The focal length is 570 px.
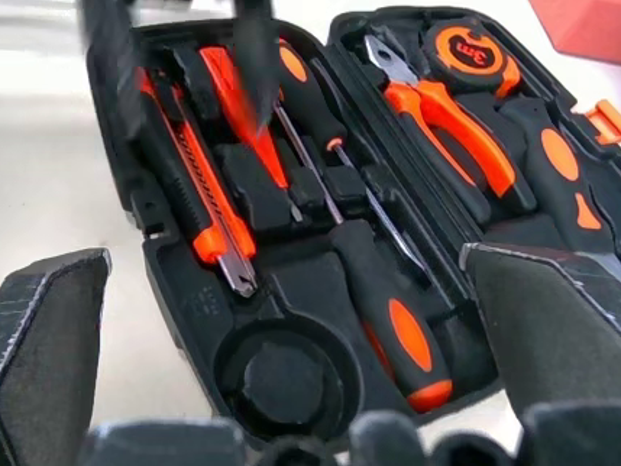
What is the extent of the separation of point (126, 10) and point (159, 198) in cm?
7.6

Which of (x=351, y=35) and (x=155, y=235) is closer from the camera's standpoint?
(x=155, y=235)

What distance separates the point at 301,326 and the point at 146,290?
6.8cm

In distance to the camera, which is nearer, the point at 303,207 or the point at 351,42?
the point at 303,207

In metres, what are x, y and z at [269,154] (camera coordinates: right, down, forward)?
(-0.020, -0.039, 0.284)

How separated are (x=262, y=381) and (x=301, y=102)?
0.157 metres

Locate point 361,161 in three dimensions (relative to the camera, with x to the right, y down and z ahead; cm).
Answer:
(2.6, -3.7, 30.1)

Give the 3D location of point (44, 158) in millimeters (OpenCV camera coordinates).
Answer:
(-127, -36, 266)

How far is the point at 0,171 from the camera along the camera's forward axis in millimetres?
255

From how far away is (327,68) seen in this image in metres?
0.332

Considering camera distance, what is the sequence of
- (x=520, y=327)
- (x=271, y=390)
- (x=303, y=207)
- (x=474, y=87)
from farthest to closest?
1. (x=474, y=87)
2. (x=303, y=207)
3. (x=271, y=390)
4. (x=520, y=327)

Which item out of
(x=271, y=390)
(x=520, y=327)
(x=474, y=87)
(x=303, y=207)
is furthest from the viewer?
(x=474, y=87)

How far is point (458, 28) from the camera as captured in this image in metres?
0.381

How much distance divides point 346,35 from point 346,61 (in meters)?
0.031

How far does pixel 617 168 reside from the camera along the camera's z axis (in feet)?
1.121

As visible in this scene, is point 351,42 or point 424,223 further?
point 351,42

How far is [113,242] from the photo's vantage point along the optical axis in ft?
0.821

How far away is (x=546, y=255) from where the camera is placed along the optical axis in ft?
0.271

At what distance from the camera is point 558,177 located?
0.316m

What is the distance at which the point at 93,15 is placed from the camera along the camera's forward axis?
0.221 metres

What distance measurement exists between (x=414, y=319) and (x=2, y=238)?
0.583 feet

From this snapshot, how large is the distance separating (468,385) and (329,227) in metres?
0.091

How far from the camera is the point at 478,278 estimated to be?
10.0cm
